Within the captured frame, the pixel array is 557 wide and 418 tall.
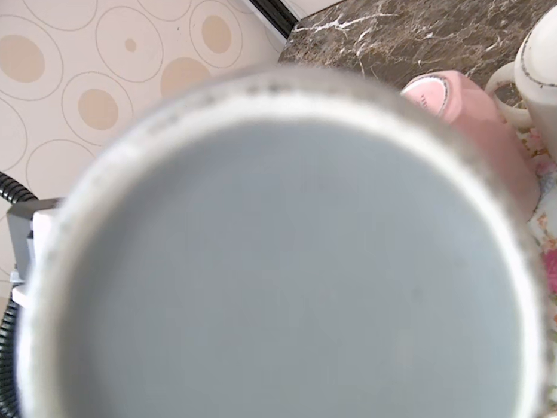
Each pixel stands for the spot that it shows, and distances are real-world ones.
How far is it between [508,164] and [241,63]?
2.091ft

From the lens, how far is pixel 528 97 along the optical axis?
0.813 feet

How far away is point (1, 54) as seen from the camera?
2.005ft

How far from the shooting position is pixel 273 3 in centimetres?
80.5

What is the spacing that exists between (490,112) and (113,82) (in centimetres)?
60.6

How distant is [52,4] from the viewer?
0.642 metres

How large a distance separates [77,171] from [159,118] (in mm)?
691

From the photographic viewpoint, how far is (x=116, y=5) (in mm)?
688

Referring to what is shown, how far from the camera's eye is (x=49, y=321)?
0.153 feet

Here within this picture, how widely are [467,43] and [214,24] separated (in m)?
0.494

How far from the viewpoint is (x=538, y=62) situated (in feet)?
0.806

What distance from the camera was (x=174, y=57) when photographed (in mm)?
742

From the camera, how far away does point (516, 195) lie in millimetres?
272

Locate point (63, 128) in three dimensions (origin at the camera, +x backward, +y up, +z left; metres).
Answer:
(-0.655, 0.112, 0.328)

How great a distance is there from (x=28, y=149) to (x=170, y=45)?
28.0 cm

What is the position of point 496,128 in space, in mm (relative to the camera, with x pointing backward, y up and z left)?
(-252, 46, -138)

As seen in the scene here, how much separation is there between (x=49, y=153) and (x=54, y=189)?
0.050 metres

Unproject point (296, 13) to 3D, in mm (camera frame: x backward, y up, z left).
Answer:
(-818, 345, -37)
